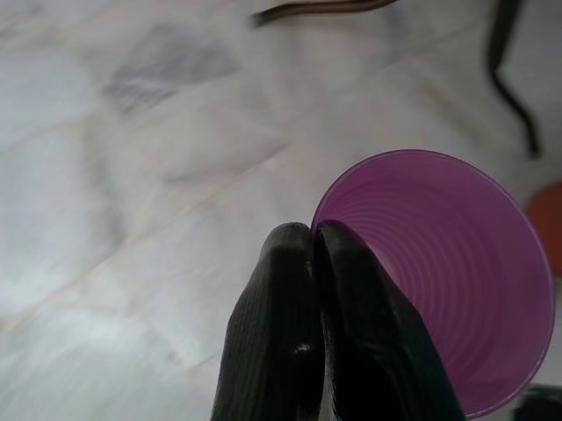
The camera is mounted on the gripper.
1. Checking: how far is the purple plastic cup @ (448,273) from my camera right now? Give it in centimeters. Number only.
13.0
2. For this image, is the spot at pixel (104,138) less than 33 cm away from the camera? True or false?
False
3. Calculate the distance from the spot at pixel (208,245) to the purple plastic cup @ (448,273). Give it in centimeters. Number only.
57.9
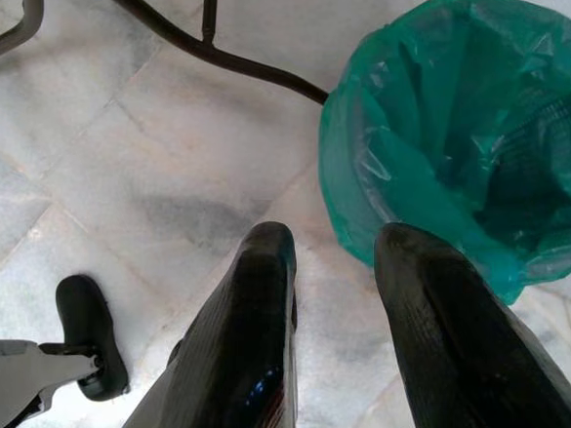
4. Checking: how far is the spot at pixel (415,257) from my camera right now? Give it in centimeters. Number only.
7.5
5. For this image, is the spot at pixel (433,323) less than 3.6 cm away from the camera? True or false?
False
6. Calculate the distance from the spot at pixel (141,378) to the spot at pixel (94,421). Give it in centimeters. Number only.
9.6
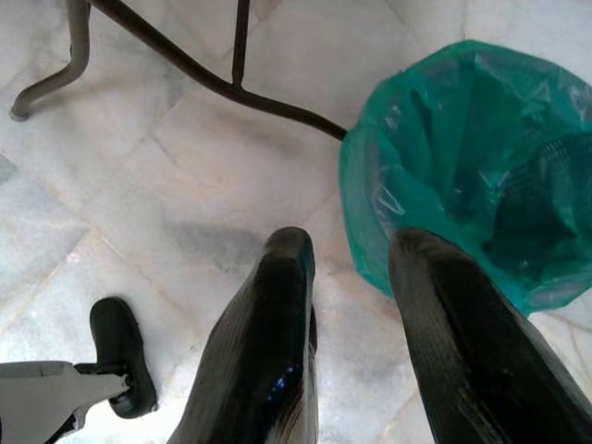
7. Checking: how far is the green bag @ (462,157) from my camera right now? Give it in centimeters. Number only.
50.1
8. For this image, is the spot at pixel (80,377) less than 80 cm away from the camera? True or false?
True
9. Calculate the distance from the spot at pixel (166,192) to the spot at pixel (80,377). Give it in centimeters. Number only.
32.4
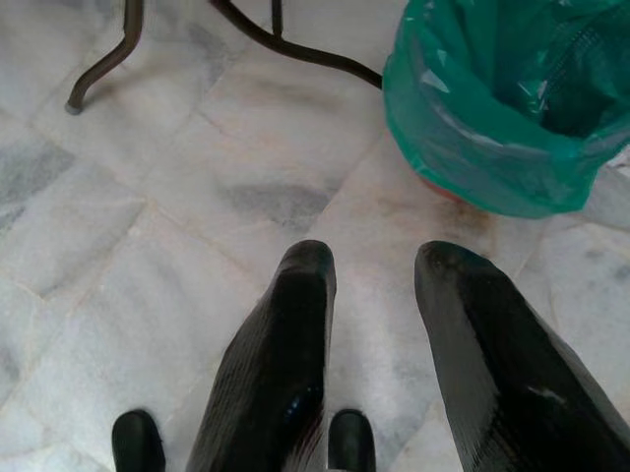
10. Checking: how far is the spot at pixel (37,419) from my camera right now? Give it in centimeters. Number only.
64.3
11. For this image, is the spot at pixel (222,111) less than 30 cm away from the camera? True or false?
False
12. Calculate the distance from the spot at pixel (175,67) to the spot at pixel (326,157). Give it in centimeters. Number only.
37.4
